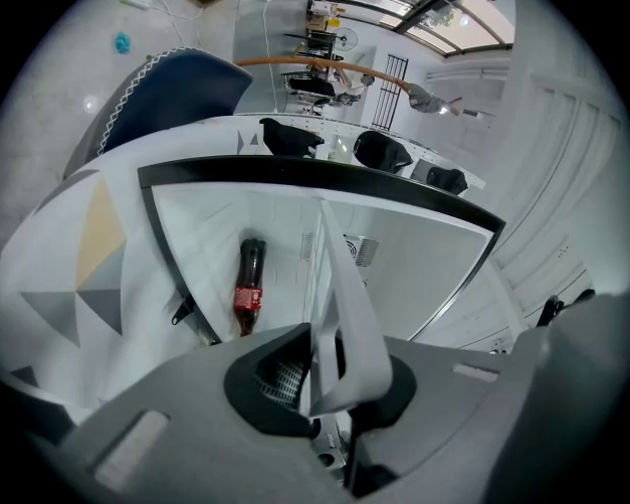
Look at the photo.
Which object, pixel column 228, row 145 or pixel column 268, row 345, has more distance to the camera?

pixel column 228, row 145

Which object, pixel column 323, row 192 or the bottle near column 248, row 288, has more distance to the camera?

bottle near column 248, row 288

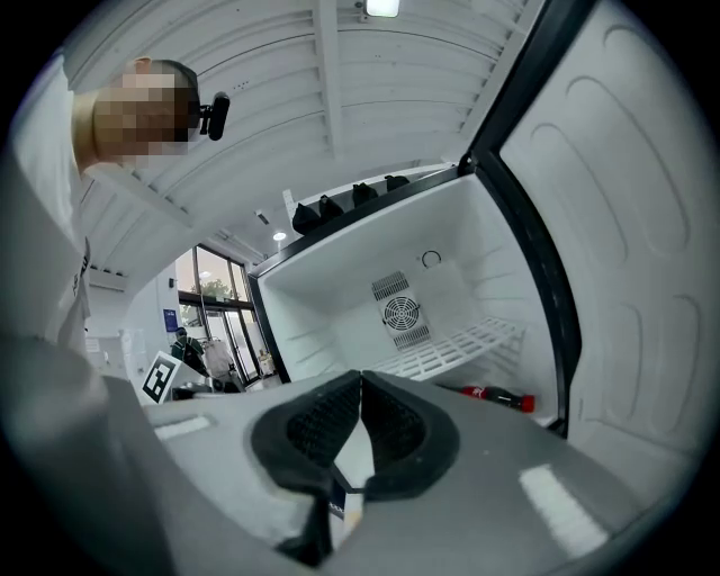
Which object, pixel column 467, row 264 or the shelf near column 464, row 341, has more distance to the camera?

pixel column 467, row 264

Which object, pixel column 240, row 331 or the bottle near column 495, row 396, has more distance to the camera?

pixel column 240, row 331

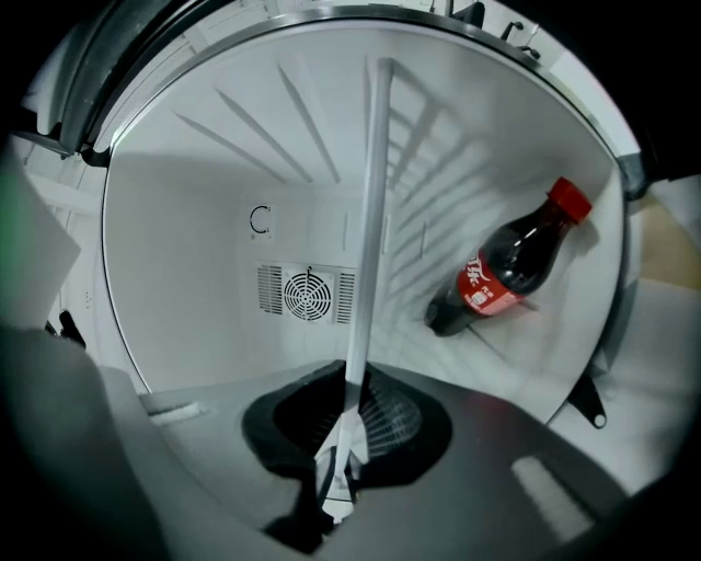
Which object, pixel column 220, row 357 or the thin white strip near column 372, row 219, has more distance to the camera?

pixel column 220, row 357

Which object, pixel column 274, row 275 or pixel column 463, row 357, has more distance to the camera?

pixel column 274, row 275

